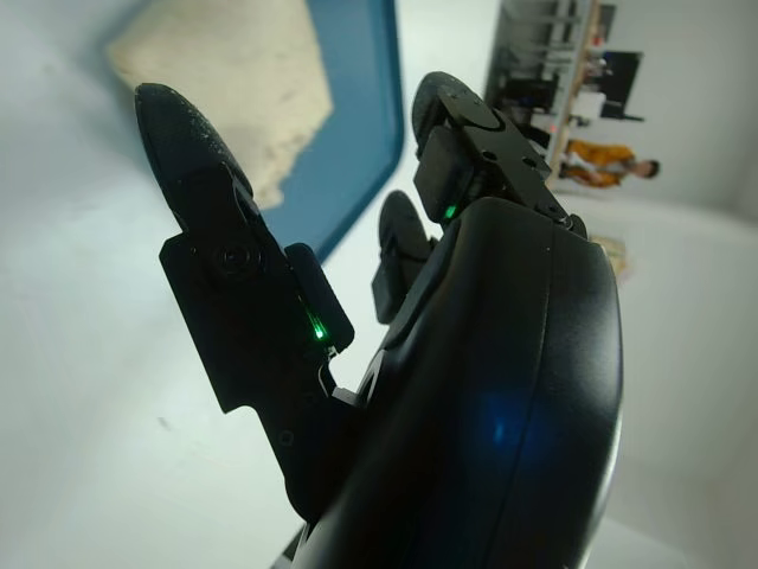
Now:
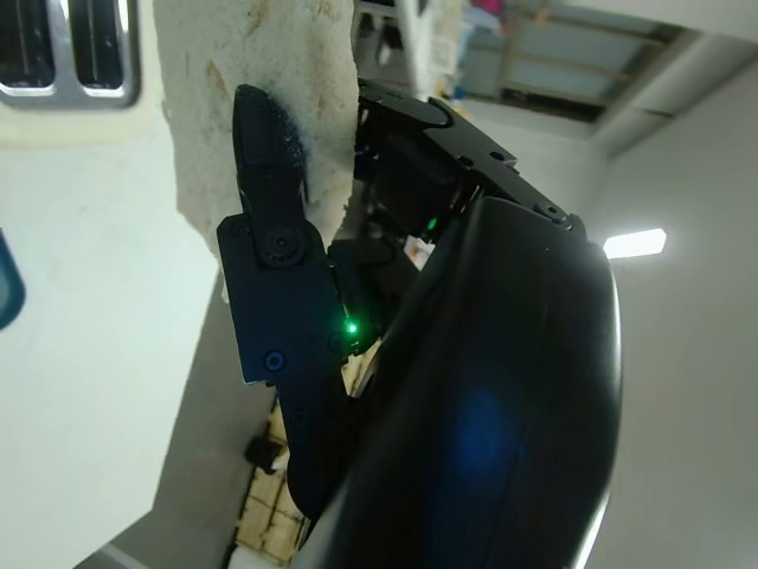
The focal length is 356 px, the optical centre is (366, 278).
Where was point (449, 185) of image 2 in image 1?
on the gripper
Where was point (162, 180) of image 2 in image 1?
[462, 22]
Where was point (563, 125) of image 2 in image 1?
out of view
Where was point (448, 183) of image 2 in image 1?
on the gripper
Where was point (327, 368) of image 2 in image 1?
on the gripper
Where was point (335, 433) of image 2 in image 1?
on the gripper
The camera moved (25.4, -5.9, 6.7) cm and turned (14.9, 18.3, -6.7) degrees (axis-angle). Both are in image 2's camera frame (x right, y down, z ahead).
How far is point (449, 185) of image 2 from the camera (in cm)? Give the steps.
In image 1: it moves with the camera, so can't triangulate
Depth by eye ≈ 9.4 cm
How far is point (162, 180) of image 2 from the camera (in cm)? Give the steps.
In image 1: (462, 22)
Lens distortion: small
With the camera's turn undone = (462, 22) rotated by (-14.9, -18.3, 6.7) degrees = (361, 154)
Parallax in x = 361 − 162 = 199 px
Pixels from centre = 361 − 366 = -5 px
Depth = (focal length × move right − pixels from centre × move ahead) / parallax = (356 × 25.4 − (-5) × 6.7) / 199 = (9042.4 − (-33.5)) / 199 = 9075.9 / 199 = 45.6 cm
